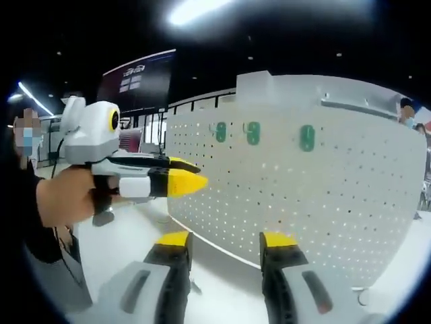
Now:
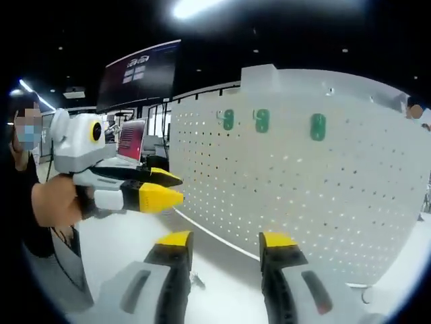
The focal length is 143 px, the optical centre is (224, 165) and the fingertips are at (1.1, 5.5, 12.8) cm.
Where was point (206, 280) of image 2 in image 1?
[203, 287]
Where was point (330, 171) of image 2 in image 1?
[320, 180]
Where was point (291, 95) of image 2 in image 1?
[280, 107]
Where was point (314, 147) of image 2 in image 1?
[304, 157]
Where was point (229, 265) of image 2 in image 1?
[225, 272]
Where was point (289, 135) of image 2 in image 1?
[280, 146]
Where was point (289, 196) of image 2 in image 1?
[280, 205]
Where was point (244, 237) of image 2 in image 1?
[238, 244]
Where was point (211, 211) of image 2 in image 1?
[206, 220]
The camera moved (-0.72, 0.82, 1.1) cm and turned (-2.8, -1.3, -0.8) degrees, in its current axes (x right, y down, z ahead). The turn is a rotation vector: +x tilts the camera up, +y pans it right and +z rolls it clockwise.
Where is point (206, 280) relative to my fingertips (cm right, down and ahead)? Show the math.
Same point in image 1: (203, 287)
Lens distortion: too large to triangulate
Estimated depth ≈ 22.4 cm
Right of the camera ≈ -3.6 cm
Down from the camera ≈ 23.9 cm
Offset = (right, down, depth) - fingertips = (-3.6, 23.9, 22.4) - (1.1, 5.5, 12.8) = (-4.7, 18.4, 9.6) cm
Between the fingers? no
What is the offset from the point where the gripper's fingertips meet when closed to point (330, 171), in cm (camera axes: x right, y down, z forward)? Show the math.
Same point in image 1: (320, 180)
Lens distortion: too large to triangulate
Estimated depth ≈ 18.4 cm
Right of the camera ≈ 17.1 cm
Down from the camera ≈ 0.8 cm
Offset = (right, down, depth) - fingertips = (17.1, 0.8, 18.4) - (1.1, 5.5, 12.8) = (16.0, -4.7, 5.6) cm
Between the fingers? no
